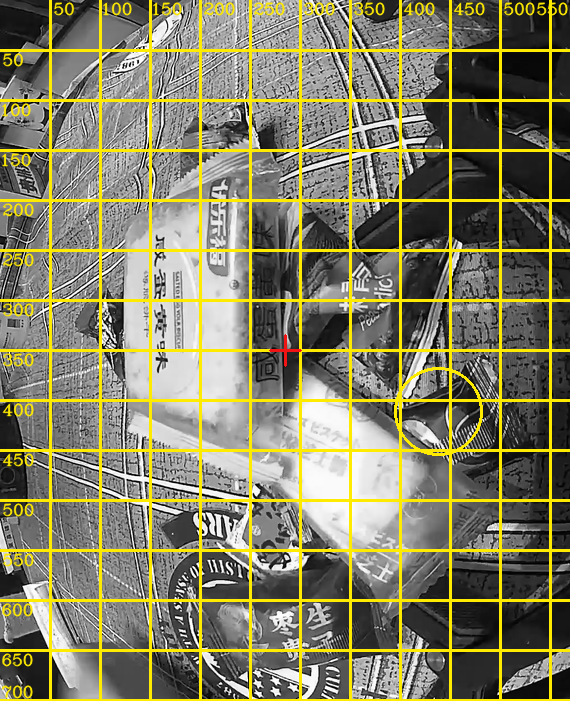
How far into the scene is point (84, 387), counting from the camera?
It's roughly 22.4 cm from the lens.
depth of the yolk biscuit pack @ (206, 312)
About 9.8 cm from the camera.
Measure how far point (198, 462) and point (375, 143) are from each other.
Estimated: 16.4 cm.
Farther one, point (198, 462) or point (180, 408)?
Point (198, 462), I'd say.
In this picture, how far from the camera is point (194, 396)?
Estimated at 10.5 cm.
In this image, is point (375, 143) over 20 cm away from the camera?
No.
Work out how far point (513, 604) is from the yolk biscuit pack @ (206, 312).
I get 13.9 cm.
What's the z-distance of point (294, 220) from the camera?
9.7 cm or so.
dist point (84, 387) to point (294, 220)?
About 20.6 cm.
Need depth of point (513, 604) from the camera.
About 7.4 cm.
